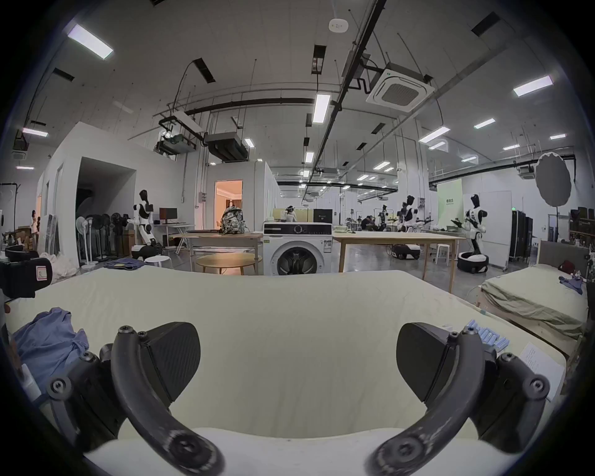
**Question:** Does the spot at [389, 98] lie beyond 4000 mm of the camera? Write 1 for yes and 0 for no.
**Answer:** 0

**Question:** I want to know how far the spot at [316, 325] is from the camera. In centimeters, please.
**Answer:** 48.9 cm

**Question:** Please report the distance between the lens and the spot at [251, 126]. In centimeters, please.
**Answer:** 677.2 cm

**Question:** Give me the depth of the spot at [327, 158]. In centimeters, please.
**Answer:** 874.5 cm

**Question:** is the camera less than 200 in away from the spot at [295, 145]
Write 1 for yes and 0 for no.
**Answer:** 0

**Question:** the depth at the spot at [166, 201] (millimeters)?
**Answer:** 4780 mm

